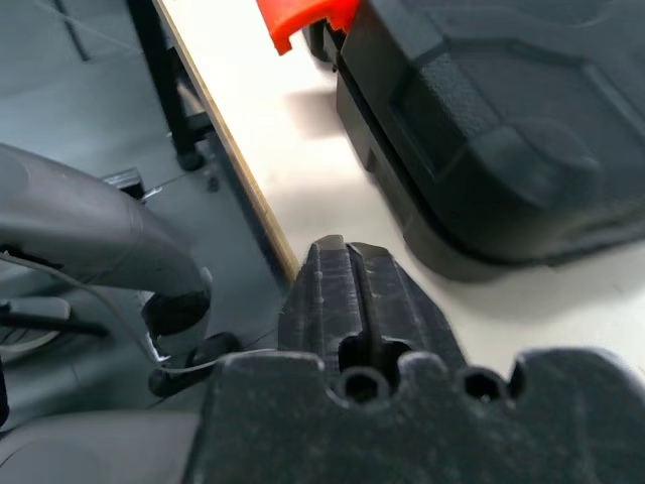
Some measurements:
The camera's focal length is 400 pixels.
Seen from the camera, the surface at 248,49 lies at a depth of 8 in.
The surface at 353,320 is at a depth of 3 in.
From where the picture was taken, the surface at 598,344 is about 7 in away.
